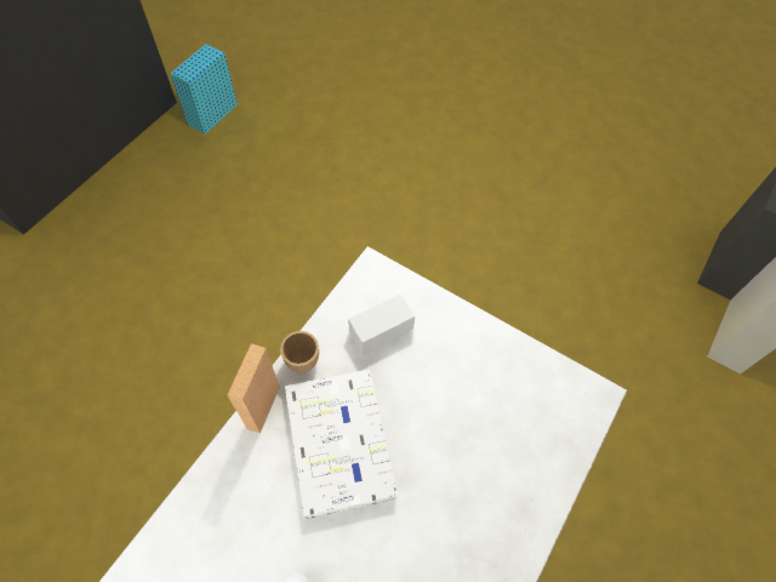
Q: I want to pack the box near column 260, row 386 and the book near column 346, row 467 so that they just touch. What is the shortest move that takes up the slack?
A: About 0.6 inches
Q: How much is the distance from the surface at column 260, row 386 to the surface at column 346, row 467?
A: About 8.0 inches
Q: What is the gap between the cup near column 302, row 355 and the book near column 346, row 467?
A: About 0.8 inches
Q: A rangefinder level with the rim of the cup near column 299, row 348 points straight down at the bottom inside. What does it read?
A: About 2.3 inches
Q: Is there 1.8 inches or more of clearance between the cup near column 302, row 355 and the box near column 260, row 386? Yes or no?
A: No
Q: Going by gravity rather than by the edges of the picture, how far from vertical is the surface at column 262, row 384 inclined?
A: About 0 deg
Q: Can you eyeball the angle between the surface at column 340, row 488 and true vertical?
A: About 90 deg
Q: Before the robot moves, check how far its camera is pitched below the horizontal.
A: About 60 deg
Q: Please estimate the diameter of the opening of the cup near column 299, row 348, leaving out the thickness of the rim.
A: About 2.4 inches
